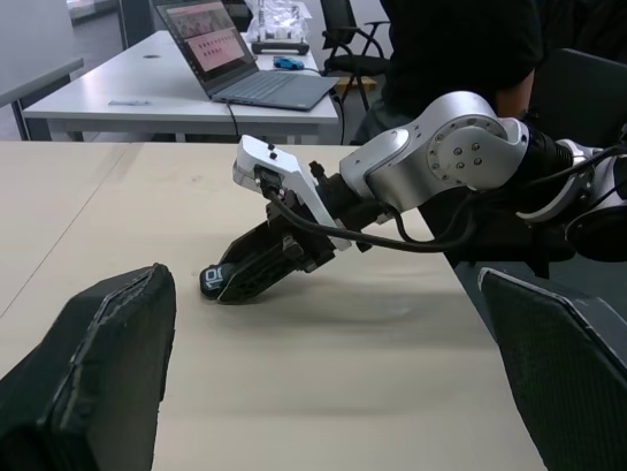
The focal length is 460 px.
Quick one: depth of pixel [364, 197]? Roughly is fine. Approximately 0.35 m
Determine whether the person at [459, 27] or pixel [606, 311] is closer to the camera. Pixel [606, 311]
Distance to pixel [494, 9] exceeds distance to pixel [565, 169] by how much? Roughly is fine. Approximately 0.56 m
